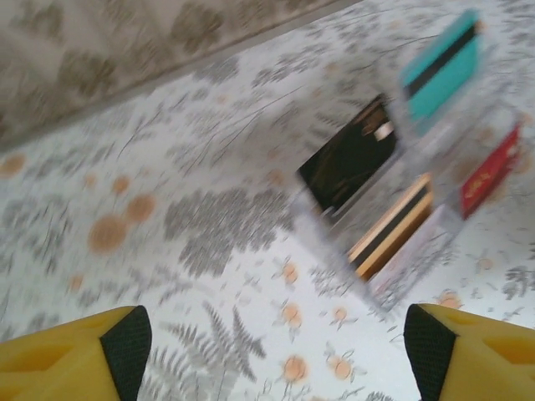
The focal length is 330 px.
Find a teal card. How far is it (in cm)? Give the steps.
Location: (439, 71)
Endpoints: (408, 108), (476, 25)
Span in the image = √((476 - 408)² + (108 - 25)²) = 107 px
Actual span ≈ 8.3 cm
Distance from the camera = focal length × actual span / span in the image = 330 × 8.3 / 107 = 25.6 cm
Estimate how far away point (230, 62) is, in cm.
39.6
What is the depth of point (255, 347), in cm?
27.4
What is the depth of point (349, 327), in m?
0.272
